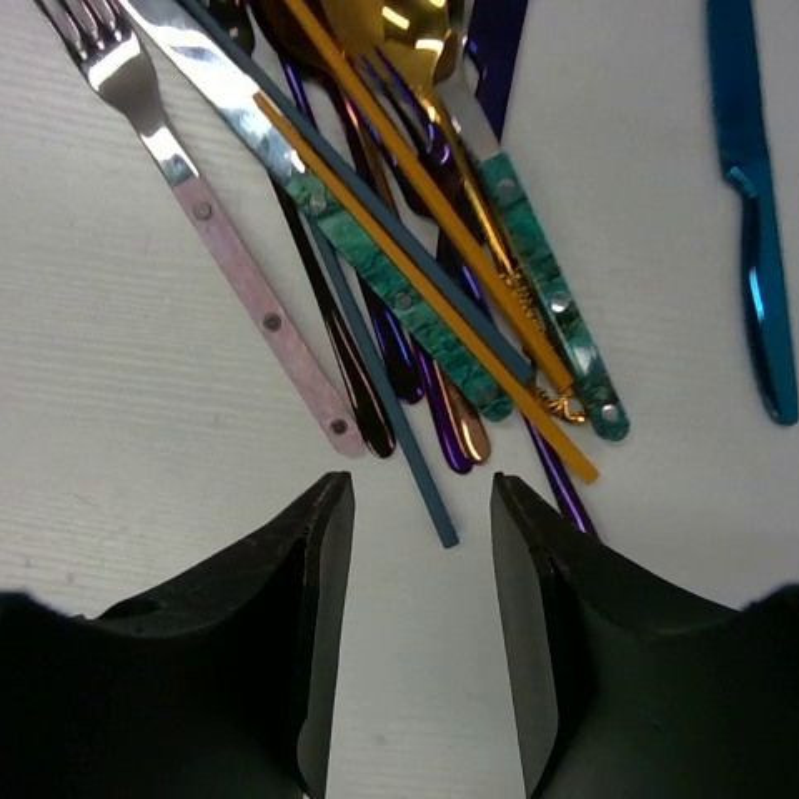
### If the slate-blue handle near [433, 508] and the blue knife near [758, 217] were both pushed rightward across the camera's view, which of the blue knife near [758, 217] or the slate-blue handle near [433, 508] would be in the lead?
the blue knife

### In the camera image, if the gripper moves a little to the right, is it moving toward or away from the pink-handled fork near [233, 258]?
away from

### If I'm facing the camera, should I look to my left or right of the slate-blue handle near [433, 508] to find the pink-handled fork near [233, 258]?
right

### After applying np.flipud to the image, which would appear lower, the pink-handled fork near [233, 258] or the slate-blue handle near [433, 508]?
the pink-handled fork

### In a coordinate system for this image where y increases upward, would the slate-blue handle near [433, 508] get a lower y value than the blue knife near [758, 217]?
yes

